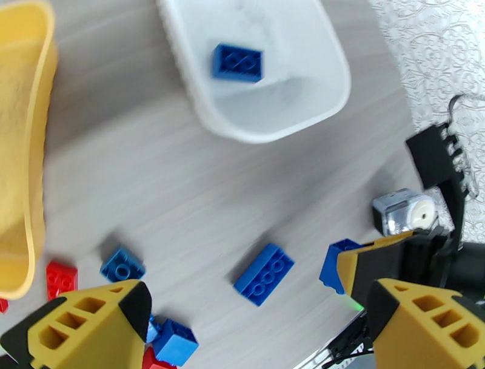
Input: Annotating this image, I draw a line starting at the gripper and ending at the red lego @ column 148, row 358. Does it head left or right?
Output: left
Input: If this photo were cut into a left photo and a right photo, which one, right or left, would the red lego @ column 148, row 358 mostly fit into?
Output: left
Input: After turning the picture upside down, would the red studded plastic brick @ column 61, row 277 end up nearer the top edge than the red lego @ column 148, row 358?
Output: no
